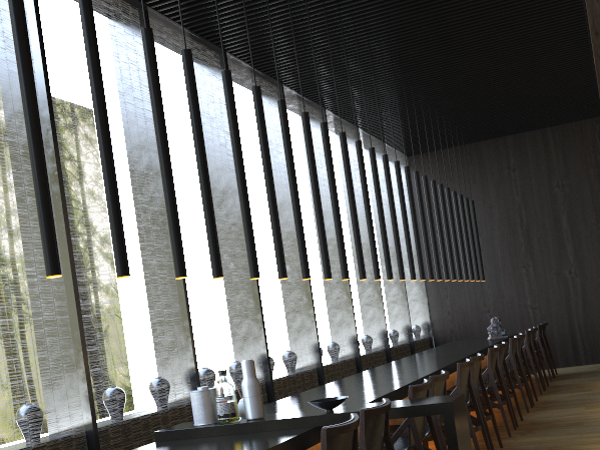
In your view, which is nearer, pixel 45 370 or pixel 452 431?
pixel 452 431

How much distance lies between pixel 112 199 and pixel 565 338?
1199 centimetres

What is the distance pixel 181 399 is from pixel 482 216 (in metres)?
9.47

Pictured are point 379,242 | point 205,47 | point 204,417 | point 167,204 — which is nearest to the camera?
point 167,204

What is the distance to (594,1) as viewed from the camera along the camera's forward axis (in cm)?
322

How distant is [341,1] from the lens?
779 centimetres

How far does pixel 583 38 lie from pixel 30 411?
752cm

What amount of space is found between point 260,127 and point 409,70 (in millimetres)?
4743

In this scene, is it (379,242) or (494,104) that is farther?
(379,242)

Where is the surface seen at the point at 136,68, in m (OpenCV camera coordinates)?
(-1.30, -1.23, 7.19)

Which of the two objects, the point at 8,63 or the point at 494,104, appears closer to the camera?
the point at 8,63

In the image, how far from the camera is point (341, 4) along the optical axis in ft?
25.9

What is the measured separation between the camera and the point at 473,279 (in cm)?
1292

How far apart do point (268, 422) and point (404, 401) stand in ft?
2.51

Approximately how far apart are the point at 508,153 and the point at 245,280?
26.4 ft

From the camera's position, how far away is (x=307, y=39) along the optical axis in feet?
28.4

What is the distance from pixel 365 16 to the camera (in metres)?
8.24

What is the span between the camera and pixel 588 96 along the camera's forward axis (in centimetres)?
1301

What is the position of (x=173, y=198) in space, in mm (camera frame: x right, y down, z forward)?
(-632, -128, 4458)

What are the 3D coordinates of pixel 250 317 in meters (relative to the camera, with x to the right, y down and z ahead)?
(-0.46, 0.86, 8.22)

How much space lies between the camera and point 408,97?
11.5m

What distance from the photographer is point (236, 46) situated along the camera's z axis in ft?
28.1

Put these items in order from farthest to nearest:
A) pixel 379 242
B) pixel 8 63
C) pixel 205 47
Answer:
pixel 379 242 > pixel 205 47 > pixel 8 63
